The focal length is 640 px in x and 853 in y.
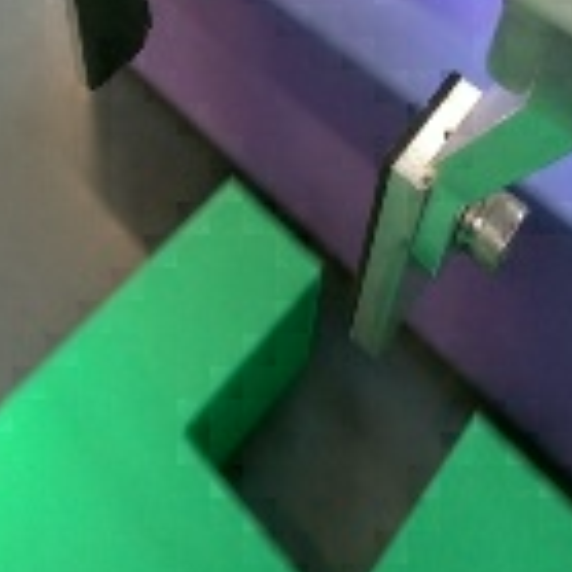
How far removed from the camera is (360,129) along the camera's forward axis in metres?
0.157

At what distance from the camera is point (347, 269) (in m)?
0.189

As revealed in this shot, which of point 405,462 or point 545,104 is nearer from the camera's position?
point 545,104

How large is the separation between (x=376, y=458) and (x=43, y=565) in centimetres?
8.4

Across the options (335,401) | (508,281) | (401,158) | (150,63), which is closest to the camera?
(401,158)

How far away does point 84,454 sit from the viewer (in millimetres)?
123

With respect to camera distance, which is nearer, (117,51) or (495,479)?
(495,479)

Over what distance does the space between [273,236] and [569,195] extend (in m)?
0.062

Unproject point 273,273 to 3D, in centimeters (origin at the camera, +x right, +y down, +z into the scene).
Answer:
(-0.3, -0.2, 14.9)

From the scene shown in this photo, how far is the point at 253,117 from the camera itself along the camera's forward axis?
0.183 m

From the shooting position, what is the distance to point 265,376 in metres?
0.152

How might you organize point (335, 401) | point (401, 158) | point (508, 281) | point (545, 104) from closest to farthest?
point (545, 104) → point (401, 158) → point (508, 281) → point (335, 401)

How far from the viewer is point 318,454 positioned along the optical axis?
0.529ft

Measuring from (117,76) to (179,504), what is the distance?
0.453 feet

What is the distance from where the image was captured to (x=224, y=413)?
0.466 feet

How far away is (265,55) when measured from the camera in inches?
6.64

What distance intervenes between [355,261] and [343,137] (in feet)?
0.095

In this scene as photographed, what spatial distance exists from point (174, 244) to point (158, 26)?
0.071 m

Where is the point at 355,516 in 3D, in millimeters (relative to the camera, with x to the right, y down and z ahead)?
(16, 41, 155)

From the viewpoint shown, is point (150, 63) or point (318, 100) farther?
point (150, 63)

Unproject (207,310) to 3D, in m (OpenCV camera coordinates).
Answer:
(-0.018, 0.004, 0.142)

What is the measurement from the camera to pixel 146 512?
0.390ft

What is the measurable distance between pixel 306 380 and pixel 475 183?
0.231ft
